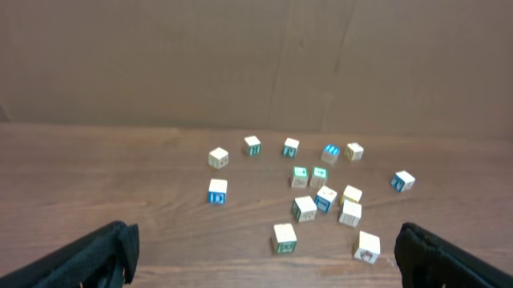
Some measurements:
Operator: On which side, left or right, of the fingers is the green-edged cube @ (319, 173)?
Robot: right
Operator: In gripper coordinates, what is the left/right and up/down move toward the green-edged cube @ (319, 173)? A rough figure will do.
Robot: right: 5 inches / down: 8 inches
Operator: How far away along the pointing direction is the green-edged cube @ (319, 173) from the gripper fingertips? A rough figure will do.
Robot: approx. 15 inches
